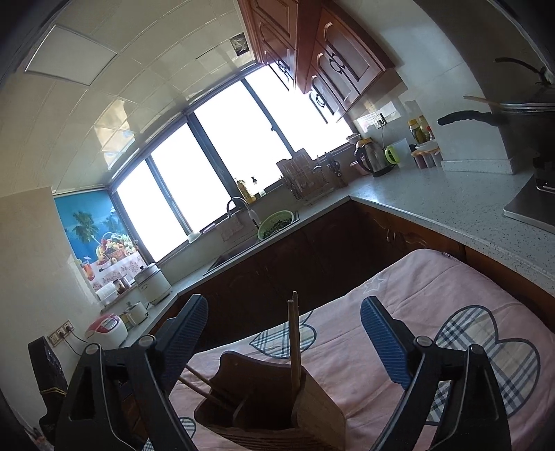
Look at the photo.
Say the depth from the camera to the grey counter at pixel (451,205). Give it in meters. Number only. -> 0.40
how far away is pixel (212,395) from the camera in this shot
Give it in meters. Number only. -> 0.20
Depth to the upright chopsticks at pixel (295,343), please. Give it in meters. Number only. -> 0.16
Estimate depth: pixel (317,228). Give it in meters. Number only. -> 1.21
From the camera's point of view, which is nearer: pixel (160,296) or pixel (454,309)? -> pixel (454,309)
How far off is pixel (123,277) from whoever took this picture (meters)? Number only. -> 1.52
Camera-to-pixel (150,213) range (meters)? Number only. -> 1.92
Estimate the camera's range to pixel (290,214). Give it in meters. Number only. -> 1.50
